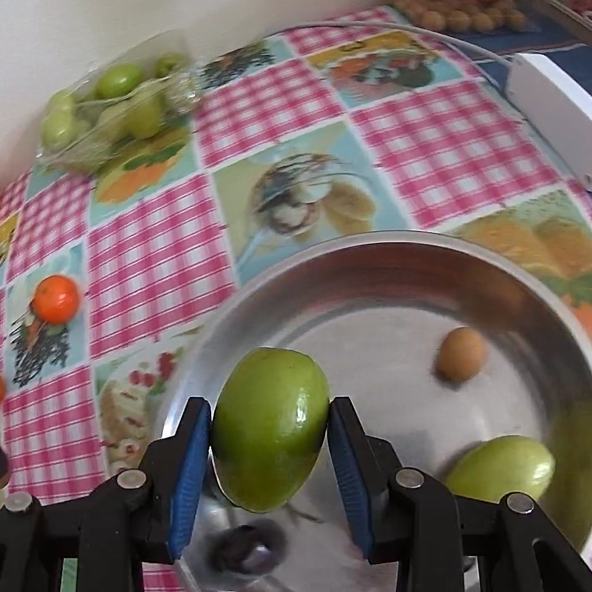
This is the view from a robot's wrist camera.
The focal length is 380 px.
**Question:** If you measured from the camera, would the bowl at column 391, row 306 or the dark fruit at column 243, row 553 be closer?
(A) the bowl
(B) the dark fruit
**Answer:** B

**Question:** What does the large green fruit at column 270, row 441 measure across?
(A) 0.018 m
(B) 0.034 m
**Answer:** B

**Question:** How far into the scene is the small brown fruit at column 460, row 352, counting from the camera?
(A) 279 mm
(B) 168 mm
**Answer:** B

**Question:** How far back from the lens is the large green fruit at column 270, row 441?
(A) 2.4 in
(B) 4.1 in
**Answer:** B

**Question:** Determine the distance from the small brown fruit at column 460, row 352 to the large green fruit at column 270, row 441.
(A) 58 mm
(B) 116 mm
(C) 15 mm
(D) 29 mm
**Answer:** B

